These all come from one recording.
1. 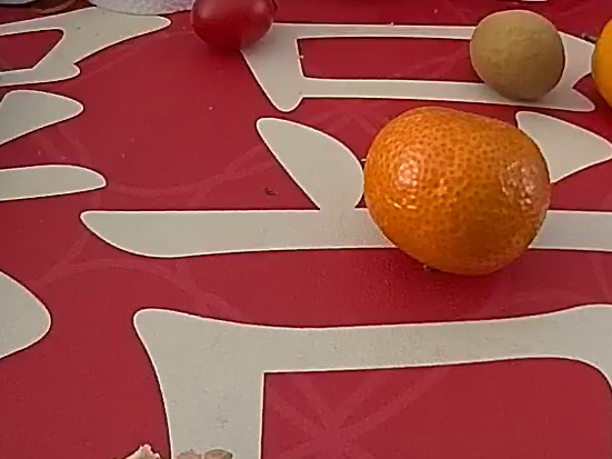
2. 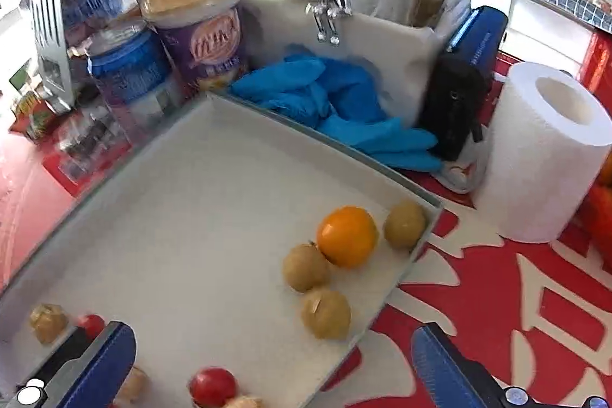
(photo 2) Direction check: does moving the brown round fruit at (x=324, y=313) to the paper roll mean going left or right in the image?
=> right
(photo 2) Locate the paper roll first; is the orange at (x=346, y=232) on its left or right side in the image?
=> left
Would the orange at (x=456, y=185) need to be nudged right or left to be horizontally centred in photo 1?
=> left
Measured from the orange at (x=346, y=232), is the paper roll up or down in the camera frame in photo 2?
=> up
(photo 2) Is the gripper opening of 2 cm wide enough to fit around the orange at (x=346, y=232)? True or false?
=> false
